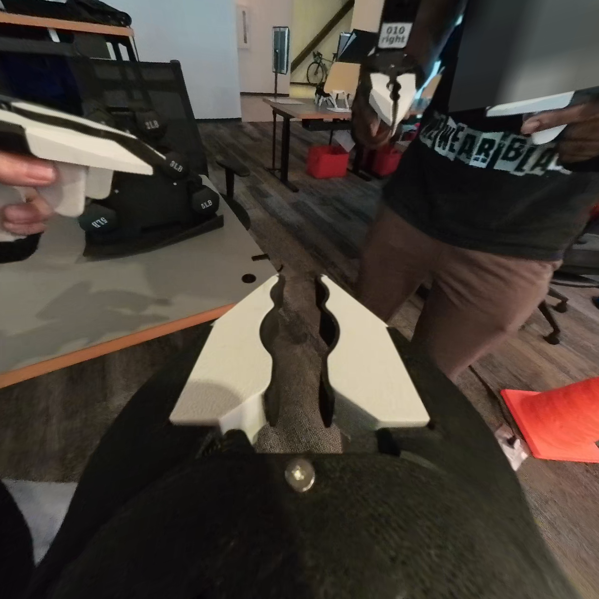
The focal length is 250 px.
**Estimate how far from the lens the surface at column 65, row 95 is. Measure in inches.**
About 67.1 in.

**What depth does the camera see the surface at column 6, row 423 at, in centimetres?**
Maybe 95.7 cm.

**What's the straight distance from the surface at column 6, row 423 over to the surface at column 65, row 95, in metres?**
About 2.056 m.

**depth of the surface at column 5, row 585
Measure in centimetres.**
Its depth is about 30.1 cm.

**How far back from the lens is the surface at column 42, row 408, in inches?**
Looks like 39.6 in.

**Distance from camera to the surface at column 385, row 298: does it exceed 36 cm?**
Yes

